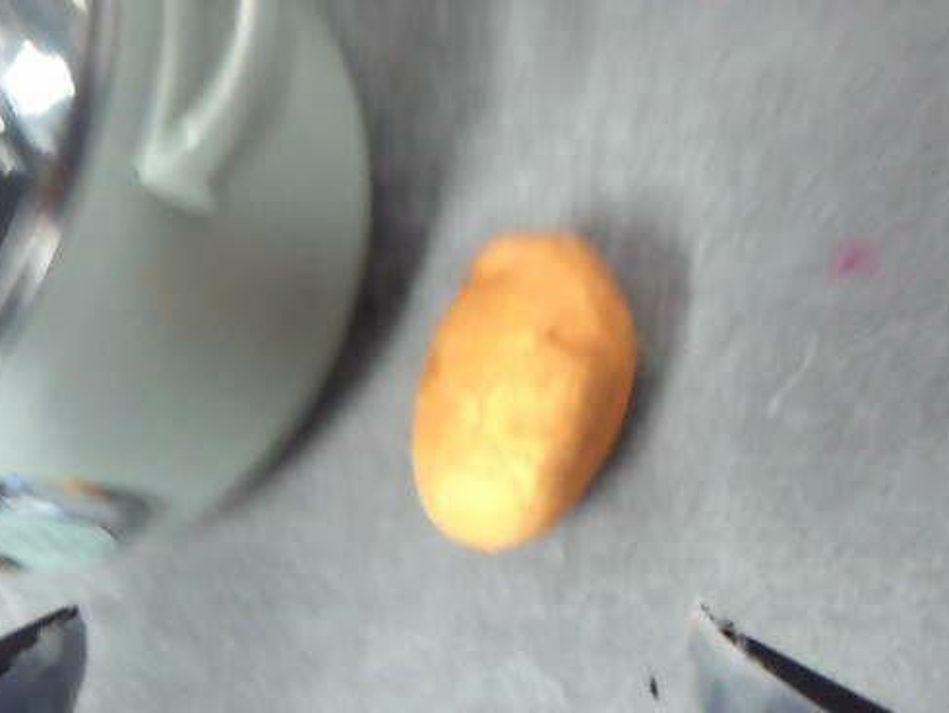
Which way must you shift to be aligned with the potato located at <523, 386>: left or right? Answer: Right.
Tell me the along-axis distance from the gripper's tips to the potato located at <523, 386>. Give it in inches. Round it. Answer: 4 in.
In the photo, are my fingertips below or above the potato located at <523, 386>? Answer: Below.
